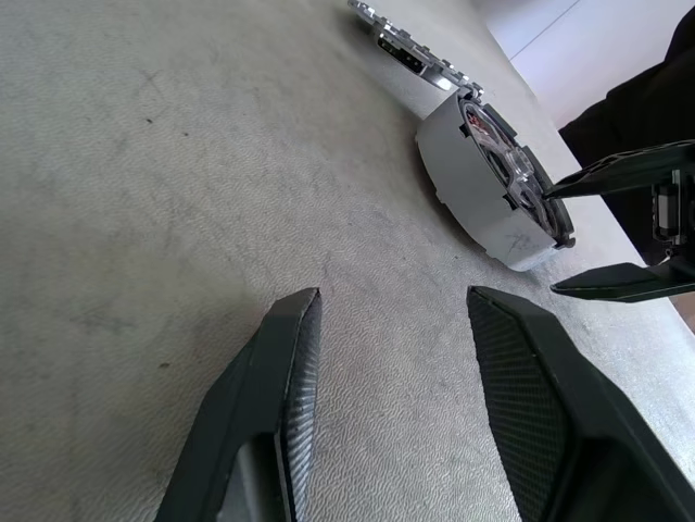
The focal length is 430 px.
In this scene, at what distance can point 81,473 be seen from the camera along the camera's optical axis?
0.066 meters

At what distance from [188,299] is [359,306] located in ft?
0.171

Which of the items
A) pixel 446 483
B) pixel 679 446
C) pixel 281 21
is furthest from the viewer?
pixel 679 446

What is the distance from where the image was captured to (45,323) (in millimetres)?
72

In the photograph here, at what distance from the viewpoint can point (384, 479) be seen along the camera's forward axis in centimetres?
10.3

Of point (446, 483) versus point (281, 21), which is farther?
point (281, 21)

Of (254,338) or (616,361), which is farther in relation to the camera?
(616,361)

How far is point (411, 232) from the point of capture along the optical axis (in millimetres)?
169

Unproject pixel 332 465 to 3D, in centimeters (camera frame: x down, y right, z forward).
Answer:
(4.6, -0.3, 9.5)

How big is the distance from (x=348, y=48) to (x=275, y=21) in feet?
0.167

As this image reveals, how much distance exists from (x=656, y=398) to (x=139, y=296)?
31.8 cm

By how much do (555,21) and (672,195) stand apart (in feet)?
3.515

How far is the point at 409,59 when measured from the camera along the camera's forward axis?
0.780ft

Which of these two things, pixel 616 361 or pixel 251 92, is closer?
pixel 251 92

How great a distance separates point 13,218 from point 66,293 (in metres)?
0.017

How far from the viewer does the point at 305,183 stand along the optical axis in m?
0.140

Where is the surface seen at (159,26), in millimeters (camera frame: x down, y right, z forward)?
(-74, -58, 131)

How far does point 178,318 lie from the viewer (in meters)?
0.088

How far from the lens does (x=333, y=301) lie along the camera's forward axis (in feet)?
0.399

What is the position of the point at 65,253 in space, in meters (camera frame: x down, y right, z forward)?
(-0.002, -0.053, 0.080)

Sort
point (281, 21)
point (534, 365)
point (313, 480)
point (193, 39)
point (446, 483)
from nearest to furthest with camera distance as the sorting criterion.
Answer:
point (534, 365)
point (313, 480)
point (446, 483)
point (193, 39)
point (281, 21)

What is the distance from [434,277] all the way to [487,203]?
47 millimetres

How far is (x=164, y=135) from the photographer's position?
11.1 centimetres
